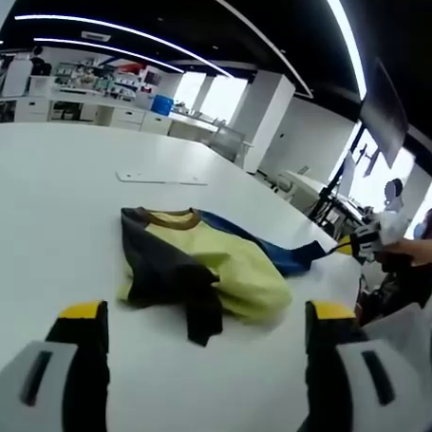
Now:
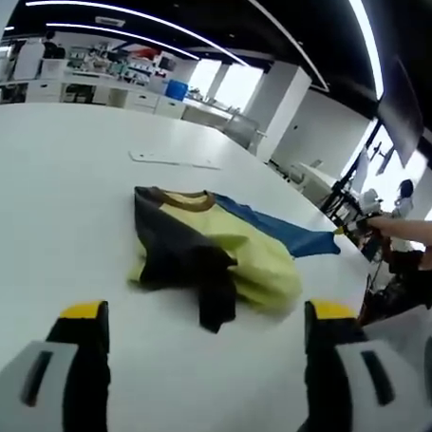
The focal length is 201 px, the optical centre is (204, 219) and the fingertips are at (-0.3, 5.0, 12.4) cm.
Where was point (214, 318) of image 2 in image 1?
[202, 332]
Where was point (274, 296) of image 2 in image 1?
[260, 309]
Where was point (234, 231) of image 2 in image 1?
[217, 248]
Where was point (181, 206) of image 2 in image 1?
[167, 225]
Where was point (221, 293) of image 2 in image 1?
[207, 309]
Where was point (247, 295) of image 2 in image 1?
[232, 309]
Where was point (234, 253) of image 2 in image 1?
[217, 270]
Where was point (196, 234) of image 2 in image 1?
[180, 253]
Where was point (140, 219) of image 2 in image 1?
[127, 240]
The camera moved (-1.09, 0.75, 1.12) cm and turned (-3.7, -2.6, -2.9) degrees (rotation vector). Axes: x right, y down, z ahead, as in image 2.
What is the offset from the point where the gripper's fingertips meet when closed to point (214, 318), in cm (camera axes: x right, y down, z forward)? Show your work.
In image 1: (202, 332)
Lens distortion: too large to triangulate
Estimated depth ≈ 21.2 cm
Right of the camera ≈ 1.1 cm
Down from the camera ≈ 11.5 cm
From the fingertips = (right, down, depth) - fingertips = (1.1, 11.5, 21.2) - (-0.3, 5.0, 12.4) = (1.4, 6.5, 8.8) cm
Between the fingers? no
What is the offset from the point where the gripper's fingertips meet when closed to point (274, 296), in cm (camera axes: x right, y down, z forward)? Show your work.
In image 1: (260, 309)
Lens distortion: too large to triangulate
Estimated depth ≈ 23.7 cm
Right of the camera ≈ 9.2 cm
Down from the camera ≈ 10.1 cm
From the fingertips = (right, down, depth) - fingertips = (9.2, 10.1, 23.7) - (-0.3, 5.0, 12.4) = (9.5, 5.1, 11.3) cm
Between the fingers? no
